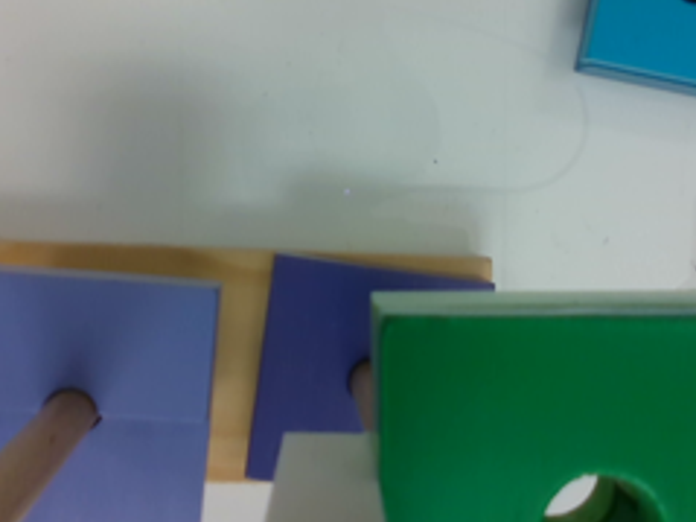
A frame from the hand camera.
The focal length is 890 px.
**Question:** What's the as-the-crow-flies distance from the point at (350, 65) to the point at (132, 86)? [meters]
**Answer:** 0.084 meters.

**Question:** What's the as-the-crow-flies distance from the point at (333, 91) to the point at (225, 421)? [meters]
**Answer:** 0.131 meters.

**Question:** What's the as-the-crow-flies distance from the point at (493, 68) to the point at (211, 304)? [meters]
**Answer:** 0.158 meters.

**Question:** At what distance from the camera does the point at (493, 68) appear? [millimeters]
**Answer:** 348 millimeters.

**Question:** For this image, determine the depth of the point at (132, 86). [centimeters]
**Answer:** 33.9 centimeters.

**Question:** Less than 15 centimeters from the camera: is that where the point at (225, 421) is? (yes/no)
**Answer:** No.

